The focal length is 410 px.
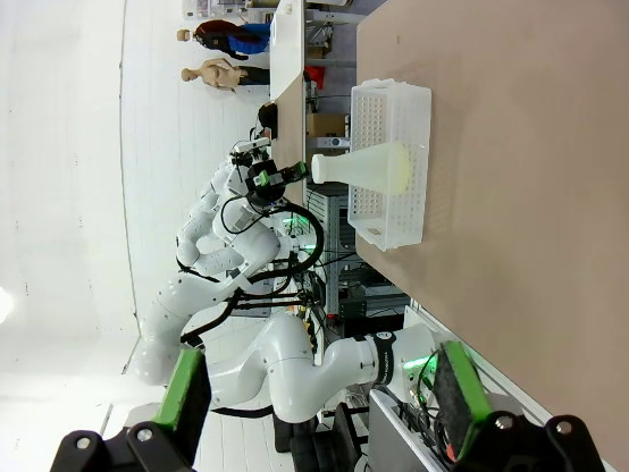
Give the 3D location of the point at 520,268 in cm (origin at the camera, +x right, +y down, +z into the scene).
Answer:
(25.1, 3.8, 45.9)

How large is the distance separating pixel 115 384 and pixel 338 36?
179.18 inches

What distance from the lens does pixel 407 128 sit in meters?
0.68

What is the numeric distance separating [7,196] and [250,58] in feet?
11.80

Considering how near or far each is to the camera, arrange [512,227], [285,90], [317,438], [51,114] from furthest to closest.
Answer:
[51,114] → [317,438] → [285,90] → [512,227]

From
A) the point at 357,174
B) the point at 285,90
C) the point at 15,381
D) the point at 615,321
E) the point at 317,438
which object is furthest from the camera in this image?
the point at 15,381

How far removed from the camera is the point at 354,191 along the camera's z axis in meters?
0.91

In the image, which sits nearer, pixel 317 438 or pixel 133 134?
pixel 317 438

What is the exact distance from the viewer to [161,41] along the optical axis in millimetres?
4372

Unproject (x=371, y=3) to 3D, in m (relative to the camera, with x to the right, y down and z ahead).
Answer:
(0.495, -1.972, 3.101)

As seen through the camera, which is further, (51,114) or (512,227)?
(51,114)

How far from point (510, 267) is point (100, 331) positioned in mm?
5567

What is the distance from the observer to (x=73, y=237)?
4.59m

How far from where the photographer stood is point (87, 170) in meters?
4.48

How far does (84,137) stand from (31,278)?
2.01m

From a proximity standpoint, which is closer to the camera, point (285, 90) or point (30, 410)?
point (285, 90)

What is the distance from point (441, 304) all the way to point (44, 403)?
441.2cm

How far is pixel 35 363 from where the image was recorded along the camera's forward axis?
4.09 meters

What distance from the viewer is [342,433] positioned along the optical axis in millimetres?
2576

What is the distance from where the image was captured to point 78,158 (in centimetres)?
442.2

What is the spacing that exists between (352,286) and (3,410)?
12.716ft

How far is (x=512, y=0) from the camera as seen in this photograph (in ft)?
1.35

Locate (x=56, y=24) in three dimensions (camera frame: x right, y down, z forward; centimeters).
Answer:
(-321.7, -270.4, 397.1)
